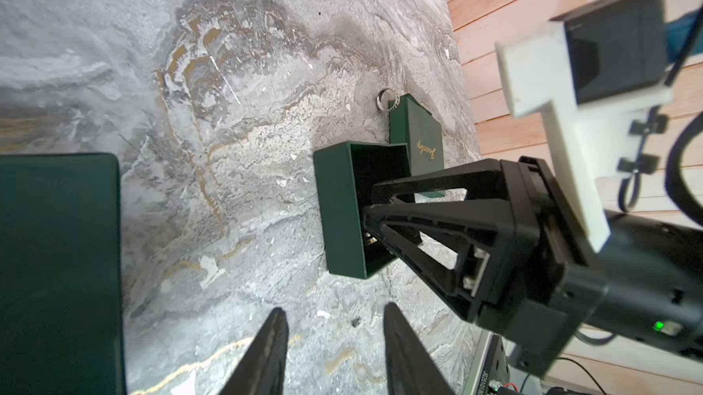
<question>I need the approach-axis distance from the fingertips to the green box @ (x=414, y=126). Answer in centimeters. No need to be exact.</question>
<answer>19</answer>
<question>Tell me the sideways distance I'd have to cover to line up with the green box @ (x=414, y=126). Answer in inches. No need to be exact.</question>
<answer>3 to the right</answer>
